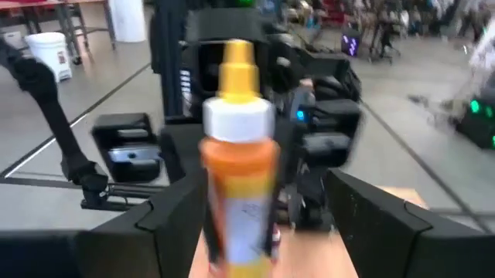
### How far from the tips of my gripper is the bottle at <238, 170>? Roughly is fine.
Approximately 15 millimeters.

